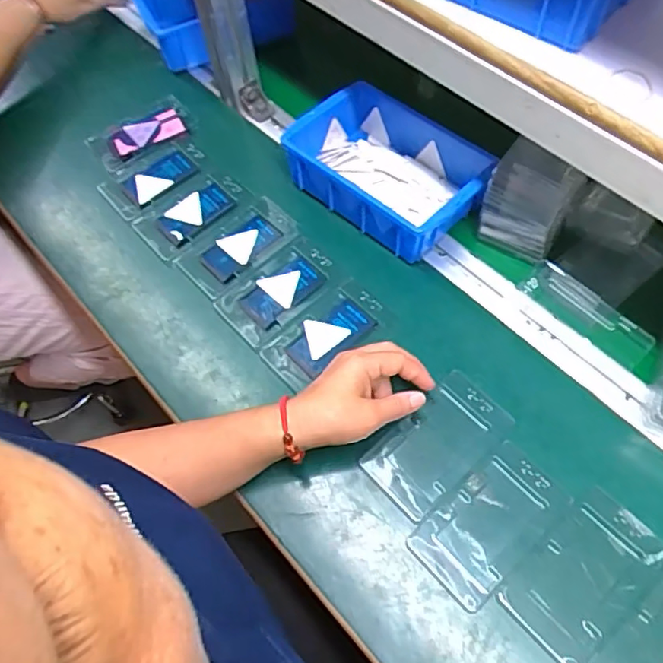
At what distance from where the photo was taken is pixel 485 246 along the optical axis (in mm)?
636

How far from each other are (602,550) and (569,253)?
11.48 inches

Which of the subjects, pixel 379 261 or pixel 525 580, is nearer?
pixel 525 580

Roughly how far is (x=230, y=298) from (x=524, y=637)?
39.8 cm

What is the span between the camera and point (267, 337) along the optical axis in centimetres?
57.8

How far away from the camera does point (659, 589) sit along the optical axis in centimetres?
45.1

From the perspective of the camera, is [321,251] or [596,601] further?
[321,251]

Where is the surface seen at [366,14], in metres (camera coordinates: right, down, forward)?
(0.030, -0.273, 0.502)

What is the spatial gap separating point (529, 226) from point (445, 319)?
133 millimetres

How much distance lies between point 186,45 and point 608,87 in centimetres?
56.2

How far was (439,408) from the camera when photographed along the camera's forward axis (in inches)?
20.99

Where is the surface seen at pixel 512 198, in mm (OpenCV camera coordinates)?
(179, -132, 578)

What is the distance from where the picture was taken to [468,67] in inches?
17.87

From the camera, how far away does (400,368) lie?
0.498 m

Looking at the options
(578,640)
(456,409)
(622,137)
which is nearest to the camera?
(622,137)

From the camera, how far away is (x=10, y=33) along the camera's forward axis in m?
0.802

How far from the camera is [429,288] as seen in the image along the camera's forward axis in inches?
23.66

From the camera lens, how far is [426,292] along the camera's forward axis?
0.598 m

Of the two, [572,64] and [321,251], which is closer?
[572,64]

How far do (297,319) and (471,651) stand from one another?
0.322 metres

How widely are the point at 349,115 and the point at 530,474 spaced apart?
44.9 cm

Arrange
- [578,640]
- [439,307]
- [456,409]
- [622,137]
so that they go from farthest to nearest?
[439,307], [456,409], [578,640], [622,137]

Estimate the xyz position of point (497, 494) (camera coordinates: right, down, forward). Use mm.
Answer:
(141, 139, 494)
